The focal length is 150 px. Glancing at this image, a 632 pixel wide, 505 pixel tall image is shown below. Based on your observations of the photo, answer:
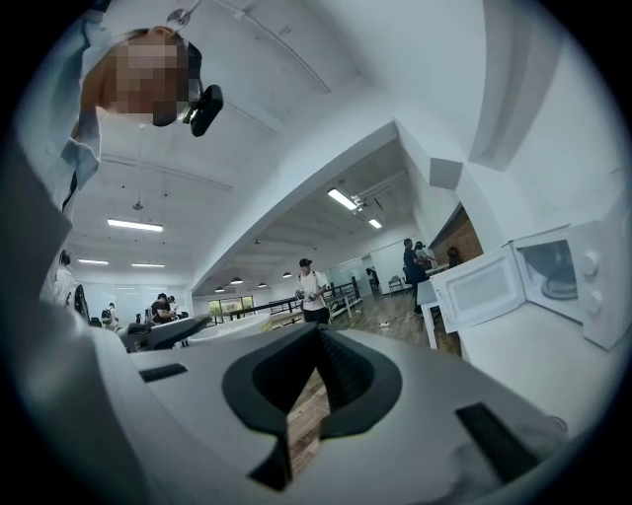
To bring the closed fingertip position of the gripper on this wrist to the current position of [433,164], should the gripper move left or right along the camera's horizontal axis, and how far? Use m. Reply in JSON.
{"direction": "right", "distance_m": 0.726}

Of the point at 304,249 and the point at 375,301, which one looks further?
the point at 304,249

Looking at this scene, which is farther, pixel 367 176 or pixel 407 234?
pixel 407 234

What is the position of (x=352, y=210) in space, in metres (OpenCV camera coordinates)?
(0.865, -0.924, 3.589)

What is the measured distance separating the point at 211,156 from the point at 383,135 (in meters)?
2.463

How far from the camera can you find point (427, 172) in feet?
2.843

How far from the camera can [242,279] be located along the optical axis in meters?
4.911

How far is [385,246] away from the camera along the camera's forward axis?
4.682 metres

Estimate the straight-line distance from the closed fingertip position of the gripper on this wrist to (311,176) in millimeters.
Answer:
1450

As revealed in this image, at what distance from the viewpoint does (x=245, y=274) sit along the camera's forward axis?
4945 millimetres

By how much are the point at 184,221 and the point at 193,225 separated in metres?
0.279

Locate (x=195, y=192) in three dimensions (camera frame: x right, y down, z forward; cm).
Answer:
(-245.8, -111.0, 242.6)

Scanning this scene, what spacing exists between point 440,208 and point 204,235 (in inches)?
193.05

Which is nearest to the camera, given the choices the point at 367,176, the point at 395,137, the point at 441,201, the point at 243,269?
the point at 395,137

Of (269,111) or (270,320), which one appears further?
(269,111)

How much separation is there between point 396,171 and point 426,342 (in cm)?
302.5

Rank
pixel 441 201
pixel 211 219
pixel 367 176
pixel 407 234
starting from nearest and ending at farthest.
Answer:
pixel 441 201 → pixel 367 176 → pixel 211 219 → pixel 407 234

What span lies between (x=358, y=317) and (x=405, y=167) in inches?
143.20

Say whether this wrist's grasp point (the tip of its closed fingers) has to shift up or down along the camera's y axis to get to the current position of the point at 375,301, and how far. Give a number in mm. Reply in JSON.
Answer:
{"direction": "down", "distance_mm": 1674}

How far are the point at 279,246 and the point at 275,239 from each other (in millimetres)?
377

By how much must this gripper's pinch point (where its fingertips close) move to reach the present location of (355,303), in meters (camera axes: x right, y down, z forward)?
(1.258, 1.735, 4.458)

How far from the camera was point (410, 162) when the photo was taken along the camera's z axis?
1836 millimetres

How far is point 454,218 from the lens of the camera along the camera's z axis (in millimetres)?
1413

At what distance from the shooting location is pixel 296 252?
207.08 inches

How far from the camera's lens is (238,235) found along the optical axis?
2.198 metres

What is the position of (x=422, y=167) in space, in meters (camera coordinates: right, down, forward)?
(0.801, -0.616, 0.922)

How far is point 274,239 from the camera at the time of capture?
4.487 m
